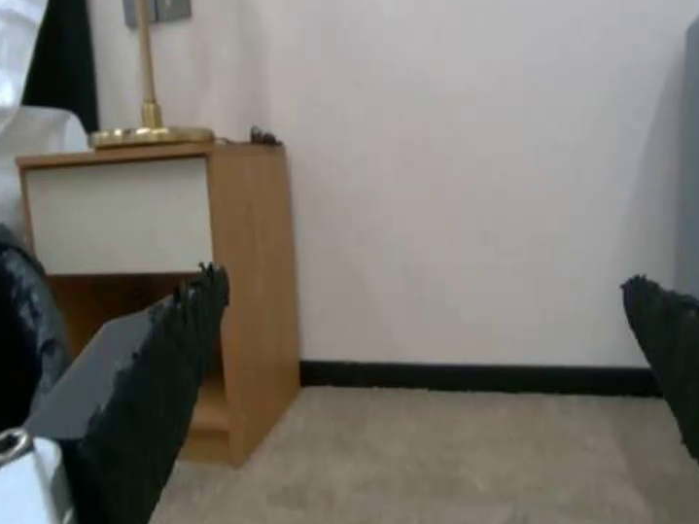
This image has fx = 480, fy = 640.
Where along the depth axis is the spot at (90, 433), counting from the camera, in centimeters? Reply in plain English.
Estimated at 7.4 cm.

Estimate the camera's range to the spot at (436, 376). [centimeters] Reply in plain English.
About 109.1 cm from the camera.

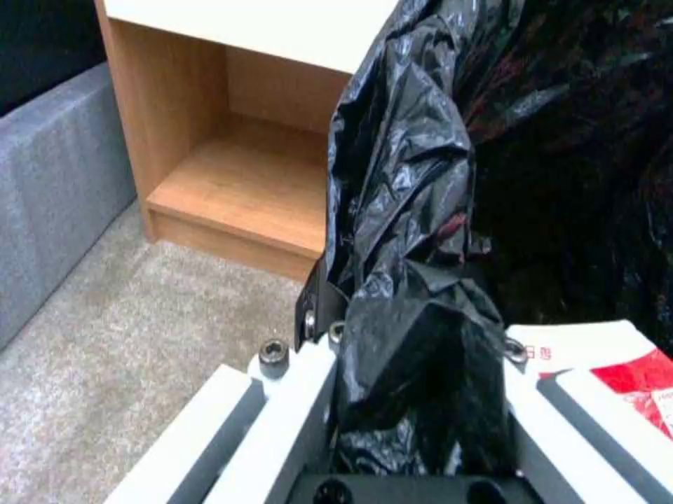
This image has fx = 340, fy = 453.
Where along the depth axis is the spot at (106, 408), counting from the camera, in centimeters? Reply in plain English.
Estimated at 41.1 cm.

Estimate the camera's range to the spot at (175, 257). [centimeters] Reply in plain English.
About 57.4 cm from the camera.

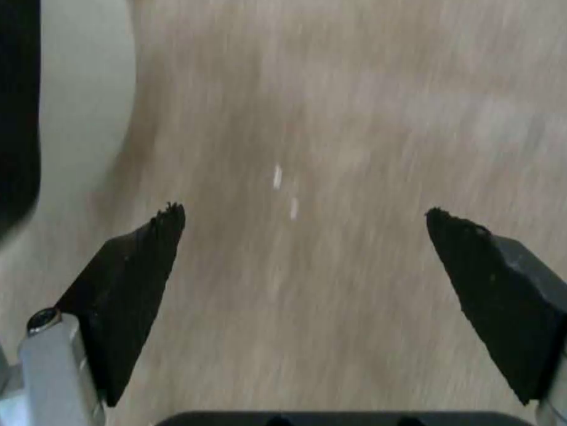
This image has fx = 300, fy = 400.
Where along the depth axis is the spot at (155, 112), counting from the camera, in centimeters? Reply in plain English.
Estimated at 38.3 cm.

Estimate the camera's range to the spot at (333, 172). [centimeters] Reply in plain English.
About 33.8 cm from the camera.

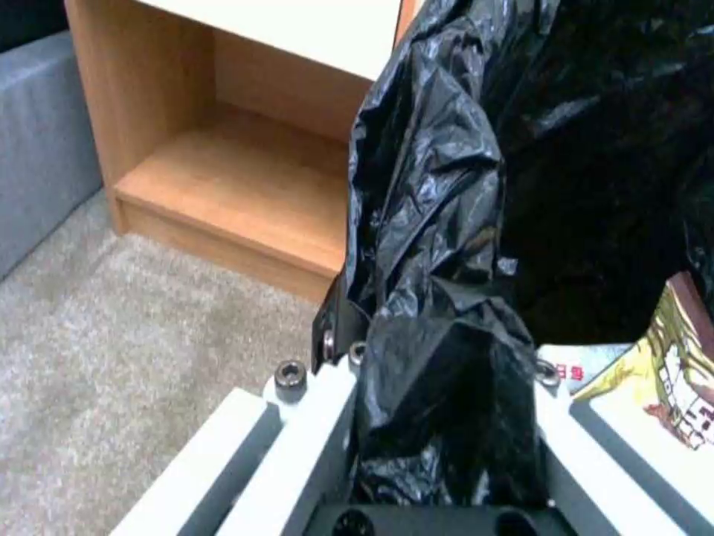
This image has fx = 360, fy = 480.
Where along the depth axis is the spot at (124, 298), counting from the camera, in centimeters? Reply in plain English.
Estimated at 50.1 cm.

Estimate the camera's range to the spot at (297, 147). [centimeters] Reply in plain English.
About 69.2 cm from the camera.

